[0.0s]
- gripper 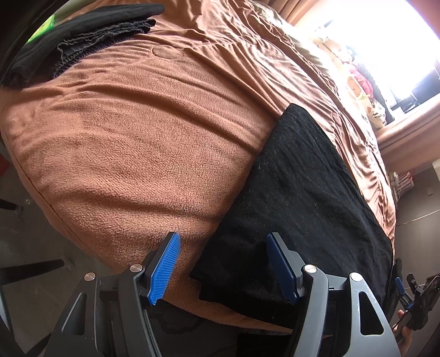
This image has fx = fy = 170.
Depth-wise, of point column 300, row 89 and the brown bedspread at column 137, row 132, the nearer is the brown bedspread at column 137, row 132.
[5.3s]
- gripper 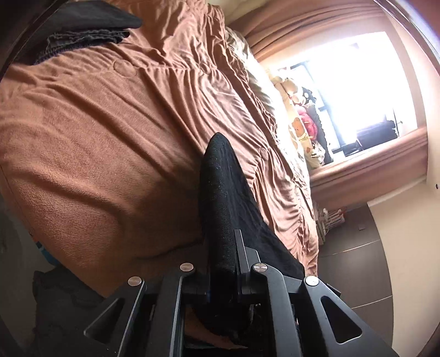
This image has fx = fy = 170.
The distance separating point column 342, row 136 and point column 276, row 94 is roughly 168cm.
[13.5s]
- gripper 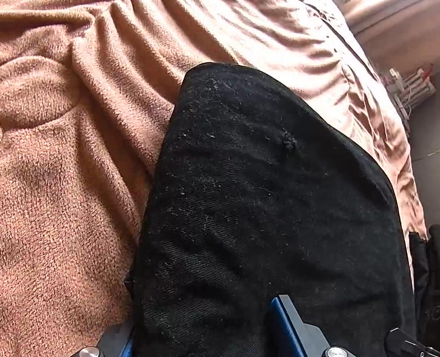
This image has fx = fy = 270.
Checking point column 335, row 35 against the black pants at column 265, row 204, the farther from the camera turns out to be point column 335, row 35.
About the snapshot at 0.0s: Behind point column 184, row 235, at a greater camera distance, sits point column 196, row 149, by 3cm.
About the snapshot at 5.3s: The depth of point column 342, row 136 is 198cm.
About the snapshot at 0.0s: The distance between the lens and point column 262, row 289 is 10cm.
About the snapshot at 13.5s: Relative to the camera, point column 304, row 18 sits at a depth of 44cm.
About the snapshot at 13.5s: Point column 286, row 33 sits 37cm from the camera.
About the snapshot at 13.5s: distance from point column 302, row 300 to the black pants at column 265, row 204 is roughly 5cm
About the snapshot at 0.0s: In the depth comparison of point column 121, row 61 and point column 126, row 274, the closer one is point column 126, row 274.
